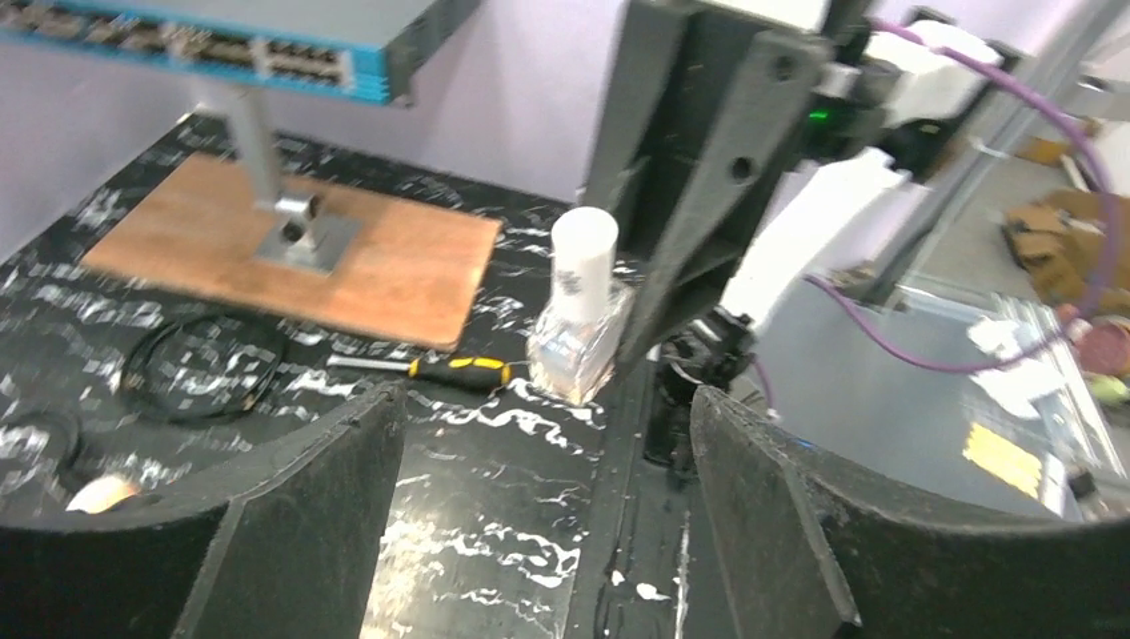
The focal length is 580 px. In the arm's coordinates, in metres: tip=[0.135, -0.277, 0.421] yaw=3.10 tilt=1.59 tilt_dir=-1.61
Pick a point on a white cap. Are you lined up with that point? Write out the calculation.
White cap: pixel (586, 232)
Where the gripper would land if lowered straight down: below the image
Offset right in the image ≈ 0.005 m
Offset up in the image ≈ 0.026 m
Image right, in the arm's axes = (cos(yaw), sin(yaw)) = (cos(3.10), sin(3.10)) = (-0.999, 0.042)
Image up, in the arm's axes = (-sin(yaw), cos(yaw)) = (-0.042, -0.999)
Move = offset right * image right + offset up * image up = 0.005 * (-0.999, 0.042) + 0.026 * (-0.042, -0.999) = (-0.006, -0.026) m
New position = tip + move = (0.135, -0.277) + (-0.006, -0.026) = (0.129, -0.303) m
Length of the move = sqrt((-0.006)^2 + (-0.026)^2) = 0.027 m
Lined up (within 0.02 m)? 0.027 >= 0.02, so no
